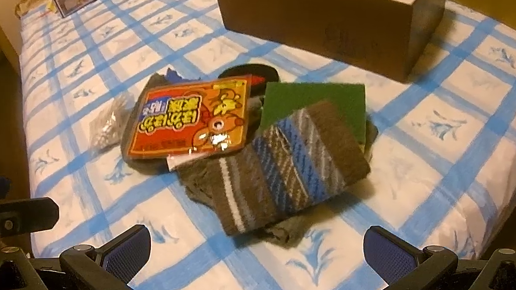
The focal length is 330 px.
- Which vertical direction in the frame gets the striped knitted sock over to the green sponge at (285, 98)?
A: up B: down
- A
- Select right or left: which way should the box at (363, 5) move to be centred horizontally in this photo?
A: left B: right
- A
- Assuming the green sponge stays put, should the box at (363, 5) be carried down or up in the picture to reach it?
A: up B: down
- B
